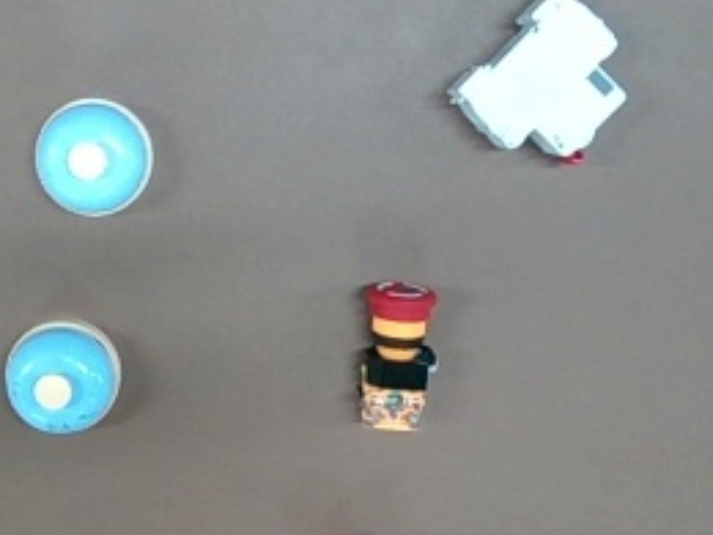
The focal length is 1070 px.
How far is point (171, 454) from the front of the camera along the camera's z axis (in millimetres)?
605

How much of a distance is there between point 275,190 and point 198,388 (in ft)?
0.396

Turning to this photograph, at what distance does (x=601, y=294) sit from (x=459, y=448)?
118mm

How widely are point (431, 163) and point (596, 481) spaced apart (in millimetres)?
207

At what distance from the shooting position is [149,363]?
23.45 inches

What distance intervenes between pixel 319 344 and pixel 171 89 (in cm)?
16.5

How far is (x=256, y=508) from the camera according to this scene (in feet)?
2.015

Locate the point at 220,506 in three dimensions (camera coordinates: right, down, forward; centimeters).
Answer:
(-7.9, 13.8, 61.2)

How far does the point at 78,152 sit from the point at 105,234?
6.1cm

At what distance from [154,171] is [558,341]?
0.804ft

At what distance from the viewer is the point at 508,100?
0.560 metres

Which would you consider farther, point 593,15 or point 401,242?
point 401,242

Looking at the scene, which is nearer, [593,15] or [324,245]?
[593,15]

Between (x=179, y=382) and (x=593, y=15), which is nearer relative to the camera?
(x=593, y=15)

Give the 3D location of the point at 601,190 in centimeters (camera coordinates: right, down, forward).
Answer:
(13.3, -4.2, 60.5)

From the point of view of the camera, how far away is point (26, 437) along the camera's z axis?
23.42 inches

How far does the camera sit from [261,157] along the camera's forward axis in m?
0.585

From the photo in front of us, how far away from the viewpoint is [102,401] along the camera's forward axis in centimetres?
56.6

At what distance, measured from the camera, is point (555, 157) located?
0.595m

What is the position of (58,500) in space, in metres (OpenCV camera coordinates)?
(-0.173, 0.136, 0.602)

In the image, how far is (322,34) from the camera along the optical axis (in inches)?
22.74
